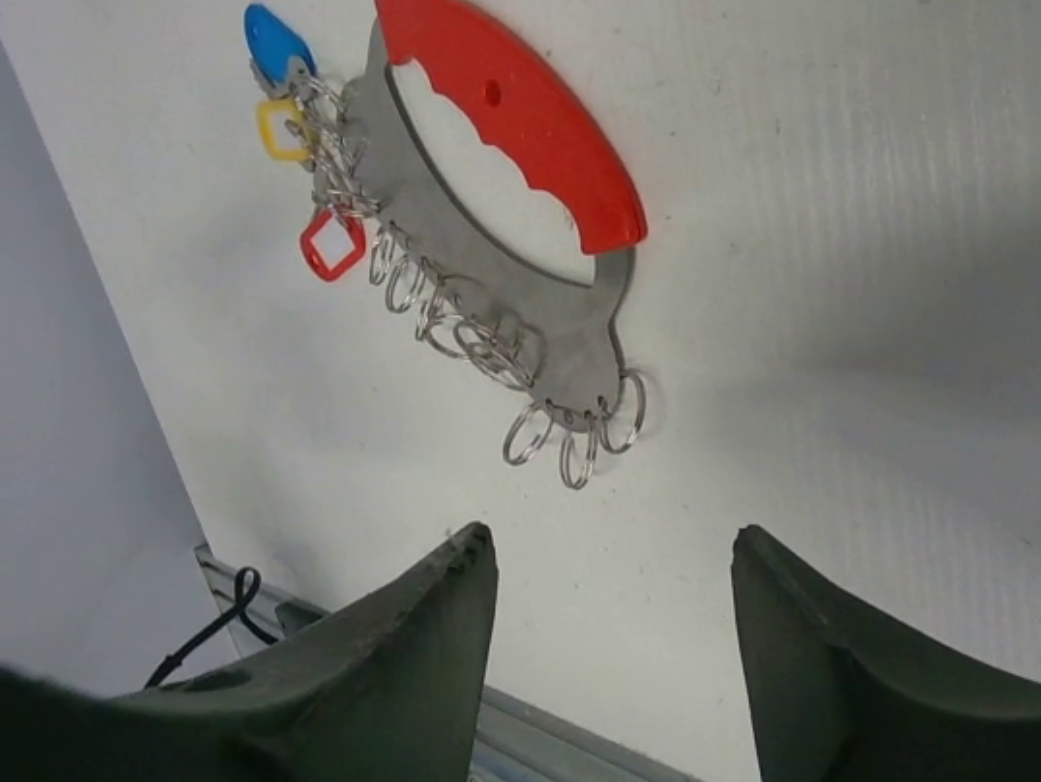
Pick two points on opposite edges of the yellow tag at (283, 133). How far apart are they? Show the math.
Real span ~ 2.2 cm
Endpoints: (280, 100), (286, 160)
Apparent span = sqrt((286 - 280)**2 + (160 - 100)**2) = 60 px
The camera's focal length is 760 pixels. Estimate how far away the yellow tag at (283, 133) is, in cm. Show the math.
Distance from the camera = focal length * real span / apparent span = 760 * 2.2 / 60 = 27.9 cm
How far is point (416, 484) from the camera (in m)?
0.327
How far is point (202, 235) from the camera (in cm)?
40.2
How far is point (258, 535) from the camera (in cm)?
52.9
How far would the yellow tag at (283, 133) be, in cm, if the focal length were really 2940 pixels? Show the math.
Distance from the camera = focal length * real span / apparent span = 2940 * 2.2 / 60 = 107.8 cm
